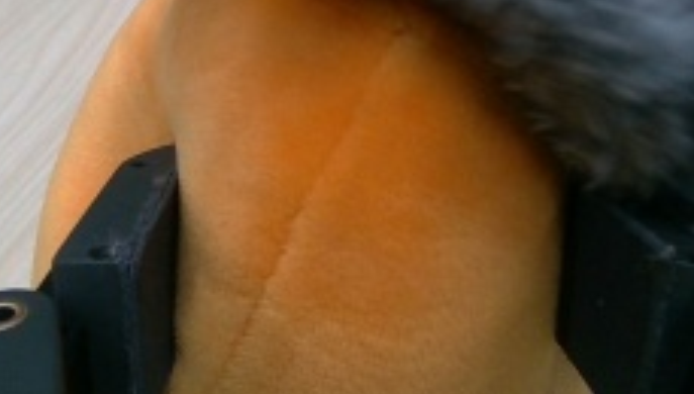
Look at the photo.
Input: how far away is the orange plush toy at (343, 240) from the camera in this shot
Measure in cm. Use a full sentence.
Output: The orange plush toy at (343, 240) is at a depth of 7.7 cm.
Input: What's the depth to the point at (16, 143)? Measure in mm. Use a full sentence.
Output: The z-distance from the camera to the point at (16, 143) is 276 mm.
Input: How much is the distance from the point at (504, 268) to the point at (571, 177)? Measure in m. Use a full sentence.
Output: The vector from the point at (504, 268) to the point at (571, 177) has a length of 0.016 m.
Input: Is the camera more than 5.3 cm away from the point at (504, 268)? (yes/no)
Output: yes
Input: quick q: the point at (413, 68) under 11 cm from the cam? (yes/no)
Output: yes
